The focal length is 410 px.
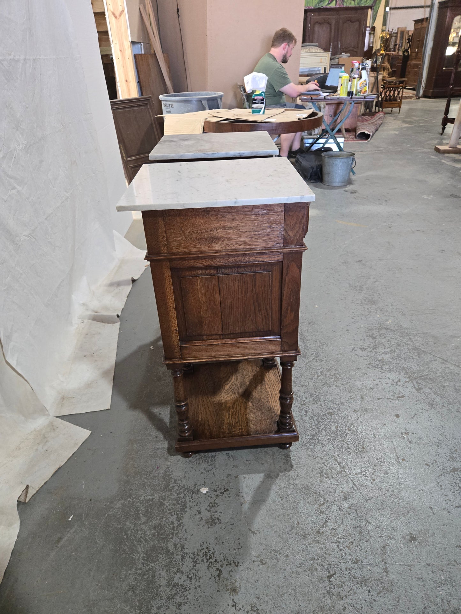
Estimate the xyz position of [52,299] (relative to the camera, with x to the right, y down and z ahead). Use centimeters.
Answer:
(-86, -3, 197)

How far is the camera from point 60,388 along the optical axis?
1.84 m

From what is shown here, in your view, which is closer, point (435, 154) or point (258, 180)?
point (258, 180)

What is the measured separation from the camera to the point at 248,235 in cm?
114

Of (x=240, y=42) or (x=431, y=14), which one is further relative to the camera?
(x=431, y=14)

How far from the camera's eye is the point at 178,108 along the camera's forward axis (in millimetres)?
3670

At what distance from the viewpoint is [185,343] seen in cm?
130

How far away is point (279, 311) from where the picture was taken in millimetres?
1274

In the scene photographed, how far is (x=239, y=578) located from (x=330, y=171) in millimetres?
4062

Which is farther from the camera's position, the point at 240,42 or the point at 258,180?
the point at 240,42

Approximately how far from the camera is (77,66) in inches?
94.3

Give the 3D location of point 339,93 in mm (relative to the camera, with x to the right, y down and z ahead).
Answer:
(1235, -2419, 4602)

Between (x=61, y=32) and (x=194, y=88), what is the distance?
11.7ft

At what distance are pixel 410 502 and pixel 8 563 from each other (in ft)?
4.13

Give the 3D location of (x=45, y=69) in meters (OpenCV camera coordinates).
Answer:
(-0.91, -1.17, 1.99)

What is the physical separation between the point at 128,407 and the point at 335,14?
11.8 metres

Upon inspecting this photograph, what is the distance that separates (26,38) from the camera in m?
1.83

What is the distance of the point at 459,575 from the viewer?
3.72ft

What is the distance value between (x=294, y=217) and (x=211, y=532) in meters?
0.99

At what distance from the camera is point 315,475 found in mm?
1435

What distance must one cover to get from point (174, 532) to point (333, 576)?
487 mm

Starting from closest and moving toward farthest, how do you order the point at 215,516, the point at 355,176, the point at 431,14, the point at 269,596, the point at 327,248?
the point at 269,596
the point at 215,516
the point at 327,248
the point at 355,176
the point at 431,14

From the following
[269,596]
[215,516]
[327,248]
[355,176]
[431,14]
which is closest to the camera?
[269,596]
